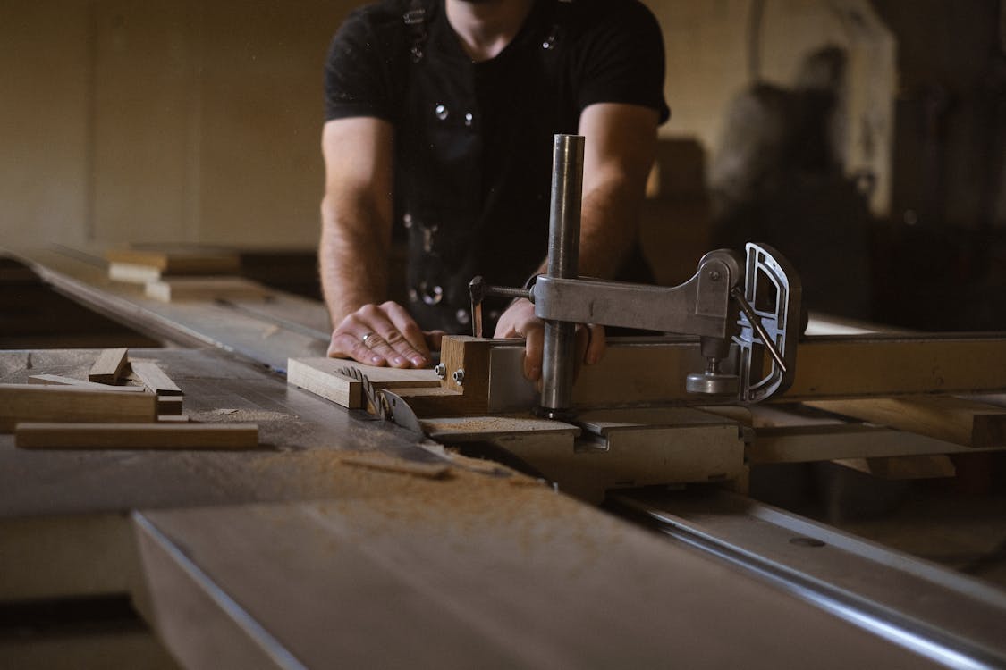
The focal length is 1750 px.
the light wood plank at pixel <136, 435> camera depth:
2.01 metres
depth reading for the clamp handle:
2.11 metres
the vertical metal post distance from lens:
2.19 metres
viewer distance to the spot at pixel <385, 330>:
2.49 metres
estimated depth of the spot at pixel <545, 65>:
2.95 metres
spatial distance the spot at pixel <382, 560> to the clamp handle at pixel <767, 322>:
0.66 metres
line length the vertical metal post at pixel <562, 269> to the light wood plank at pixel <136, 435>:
0.56 metres
